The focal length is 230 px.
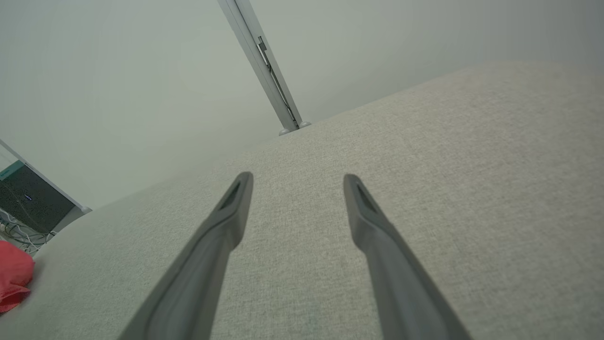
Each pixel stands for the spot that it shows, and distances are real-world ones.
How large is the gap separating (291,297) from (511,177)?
19.6cm

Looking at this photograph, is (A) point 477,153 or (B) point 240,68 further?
(B) point 240,68

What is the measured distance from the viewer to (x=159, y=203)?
0.39 m

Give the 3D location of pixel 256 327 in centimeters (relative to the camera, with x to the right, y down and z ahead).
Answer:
(-3.3, 11.8, 16.7)

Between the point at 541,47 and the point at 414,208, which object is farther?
the point at 541,47

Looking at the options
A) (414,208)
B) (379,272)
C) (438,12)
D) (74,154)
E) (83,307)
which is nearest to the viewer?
(379,272)

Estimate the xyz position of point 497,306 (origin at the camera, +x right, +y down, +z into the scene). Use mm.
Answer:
(111, 79, 125)

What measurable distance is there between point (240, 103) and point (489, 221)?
0.65 meters

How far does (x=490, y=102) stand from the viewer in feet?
0.85

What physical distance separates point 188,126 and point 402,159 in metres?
0.68

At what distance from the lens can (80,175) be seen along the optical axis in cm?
87.2

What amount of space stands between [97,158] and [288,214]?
3.051 ft

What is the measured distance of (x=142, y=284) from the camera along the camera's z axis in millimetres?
245

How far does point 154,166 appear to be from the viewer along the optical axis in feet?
2.71

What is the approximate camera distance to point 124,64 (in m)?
0.62

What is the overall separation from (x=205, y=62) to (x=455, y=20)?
63.2cm

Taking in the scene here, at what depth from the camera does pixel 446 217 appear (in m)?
0.17

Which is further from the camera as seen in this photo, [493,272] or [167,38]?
[167,38]

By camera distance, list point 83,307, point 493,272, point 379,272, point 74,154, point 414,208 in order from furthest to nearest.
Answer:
point 74,154
point 83,307
point 414,208
point 493,272
point 379,272

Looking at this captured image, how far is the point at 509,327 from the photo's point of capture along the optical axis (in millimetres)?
116

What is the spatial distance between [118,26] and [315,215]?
709 mm

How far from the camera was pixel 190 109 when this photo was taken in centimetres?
69.3

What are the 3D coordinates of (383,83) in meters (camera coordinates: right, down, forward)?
(0.225, -0.230, 0.631)
